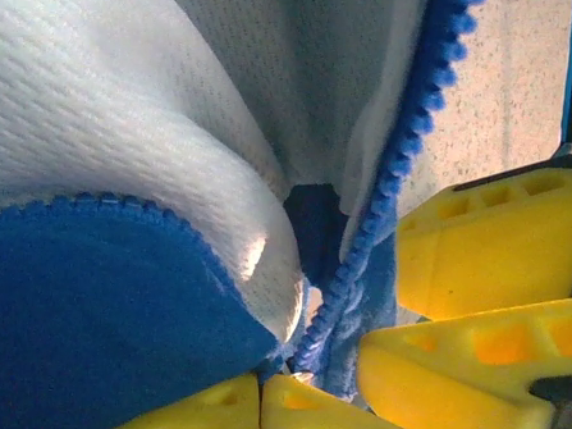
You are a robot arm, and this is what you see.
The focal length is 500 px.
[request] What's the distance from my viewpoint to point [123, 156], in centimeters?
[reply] Around 8.3 centimeters.
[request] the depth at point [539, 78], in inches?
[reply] Around 15.1 inches.
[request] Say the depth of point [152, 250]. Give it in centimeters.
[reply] Around 8.2 centimeters.
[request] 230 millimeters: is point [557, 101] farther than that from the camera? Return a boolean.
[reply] True
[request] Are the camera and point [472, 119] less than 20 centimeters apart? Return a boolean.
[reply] False
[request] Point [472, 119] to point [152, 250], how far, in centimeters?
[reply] Around 25.6 centimeters.
